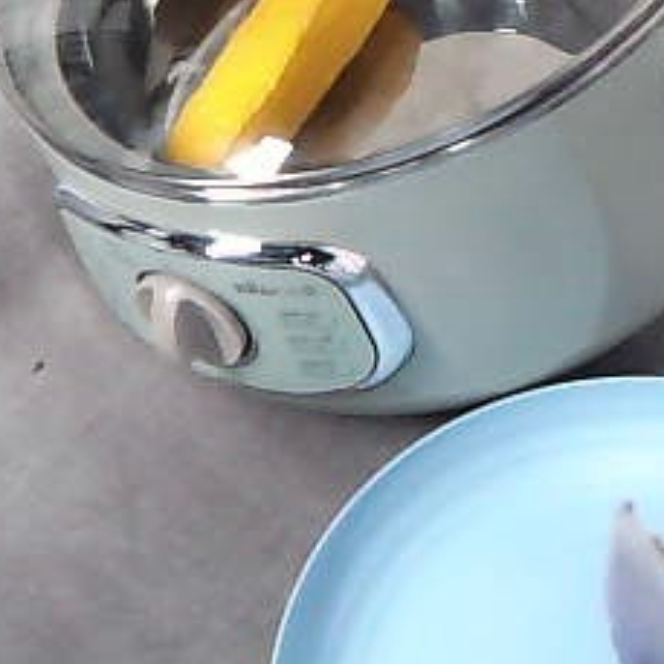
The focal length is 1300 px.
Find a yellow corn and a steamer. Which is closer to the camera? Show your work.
Yellow corn: at (282, 42), depth ≈ 46.0 cm
Steamer: at (523, 268), depth ≈ 36.7 cm
Compare the depths: 36.7 < 46.0
Closer to the camera: steamer
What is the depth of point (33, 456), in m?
0.503
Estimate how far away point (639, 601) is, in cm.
10.4
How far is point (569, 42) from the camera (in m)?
0.487
